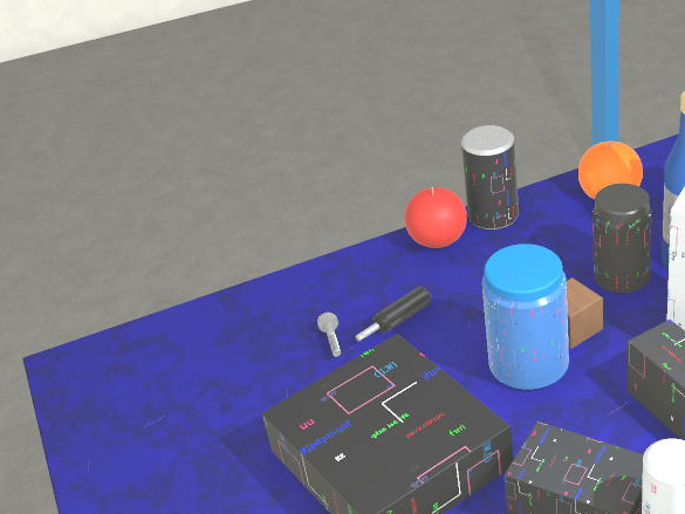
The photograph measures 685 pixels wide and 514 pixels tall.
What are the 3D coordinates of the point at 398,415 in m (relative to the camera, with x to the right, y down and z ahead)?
(0.057, 0.160, 1.191)

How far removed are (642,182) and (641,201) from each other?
0.796ft

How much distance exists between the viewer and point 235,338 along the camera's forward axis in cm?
141.0

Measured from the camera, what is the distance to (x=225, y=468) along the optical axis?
4.094 ft

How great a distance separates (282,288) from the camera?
58.01 inches

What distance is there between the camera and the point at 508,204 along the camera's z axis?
58.49 inches

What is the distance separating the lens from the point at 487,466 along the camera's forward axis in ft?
3.83

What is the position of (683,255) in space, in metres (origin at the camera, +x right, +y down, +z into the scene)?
(0.350, -0.001, 1.195)

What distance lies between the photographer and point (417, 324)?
1.38 meters

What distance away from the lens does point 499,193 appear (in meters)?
1.47

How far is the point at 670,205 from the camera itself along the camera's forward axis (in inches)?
52.67

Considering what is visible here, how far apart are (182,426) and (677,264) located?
0.56 m

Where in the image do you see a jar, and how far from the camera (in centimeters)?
[526, 316], 120.3 centimeters

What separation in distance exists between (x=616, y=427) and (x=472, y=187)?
392 millimetres

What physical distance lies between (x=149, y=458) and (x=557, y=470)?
447 millimetres
